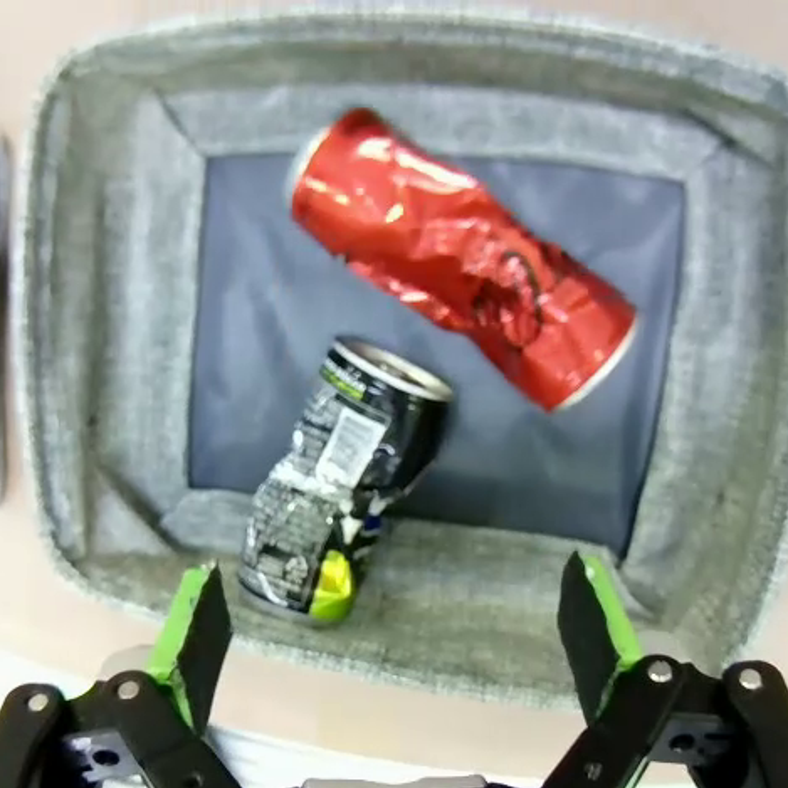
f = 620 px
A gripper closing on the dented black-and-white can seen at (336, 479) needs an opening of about 44 mm.
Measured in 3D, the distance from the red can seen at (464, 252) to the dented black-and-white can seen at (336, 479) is 94 mm.
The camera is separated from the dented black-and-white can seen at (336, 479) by 228 mm.
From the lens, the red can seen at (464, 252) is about 194 mm away.
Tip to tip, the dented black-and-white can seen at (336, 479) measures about 108 mm.
